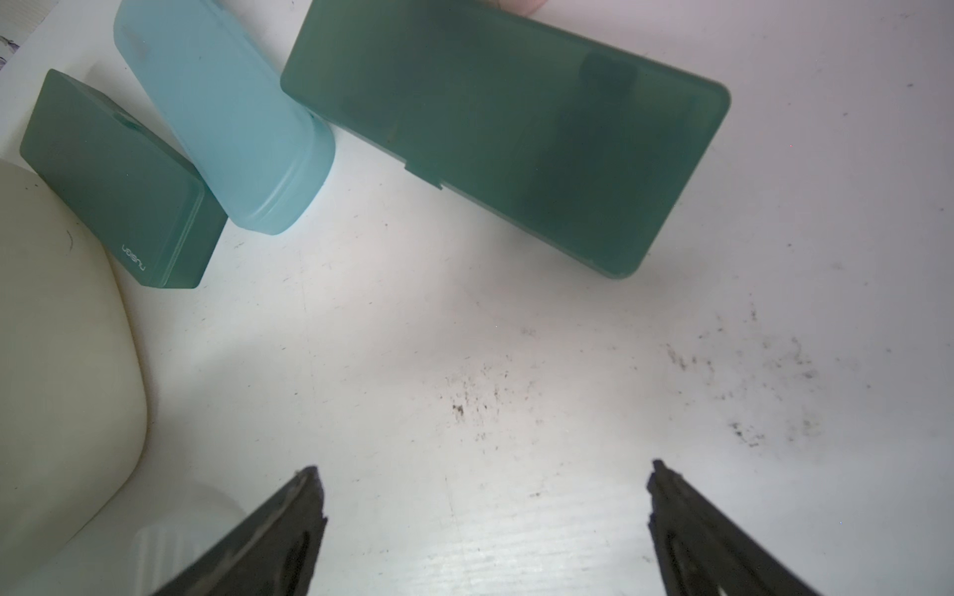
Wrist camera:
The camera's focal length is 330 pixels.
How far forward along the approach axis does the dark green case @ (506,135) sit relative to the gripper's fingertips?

That'd be 8.4 centimetres.

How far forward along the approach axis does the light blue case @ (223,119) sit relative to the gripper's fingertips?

That'd be 15.5 centimetres.

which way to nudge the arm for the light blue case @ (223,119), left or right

Confirmed: left.

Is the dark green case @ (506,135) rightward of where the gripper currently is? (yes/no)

yes

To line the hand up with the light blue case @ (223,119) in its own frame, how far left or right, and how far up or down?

The in-plane displacement from the gripper axis to the light blue case @ (223,119) amounts to 15.2 centimetres left and 8.7 centimetres up.

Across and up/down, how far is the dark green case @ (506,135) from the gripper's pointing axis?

Move the gripper 1.0 centimetres right and 8.2 centimetres up.

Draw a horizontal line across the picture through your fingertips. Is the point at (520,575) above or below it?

In the picture, the point at (520,575) is below the fingertips.

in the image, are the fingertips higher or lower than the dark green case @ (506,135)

The fingertips are lower in the image.

